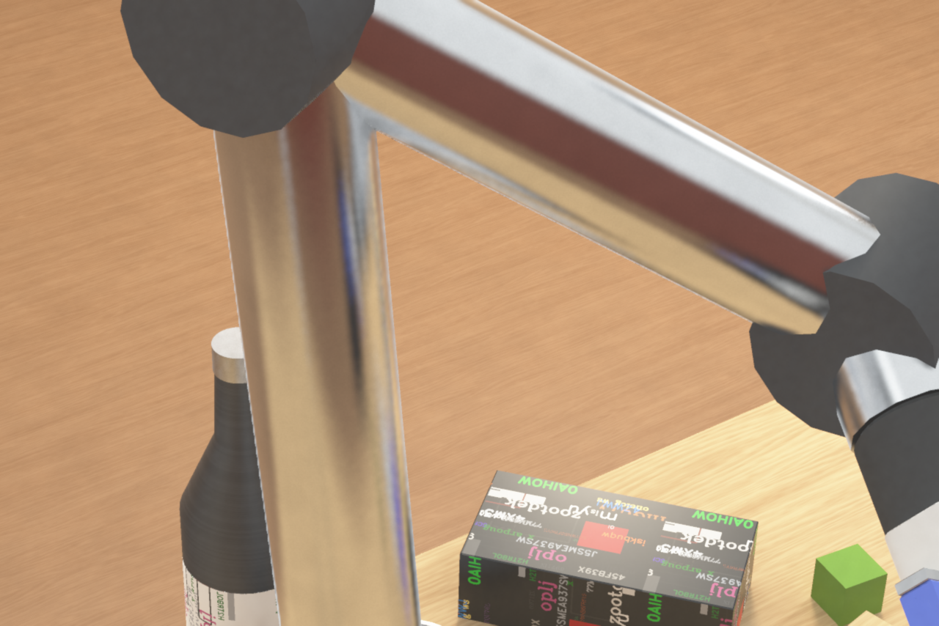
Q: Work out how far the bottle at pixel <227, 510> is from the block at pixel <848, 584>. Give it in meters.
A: It comes to 0.45 metres.
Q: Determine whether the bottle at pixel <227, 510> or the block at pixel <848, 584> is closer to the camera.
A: The bottle is in front.
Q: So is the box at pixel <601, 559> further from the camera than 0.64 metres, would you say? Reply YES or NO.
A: YES.
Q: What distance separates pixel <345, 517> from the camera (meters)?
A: I'd say 1.11 metres.
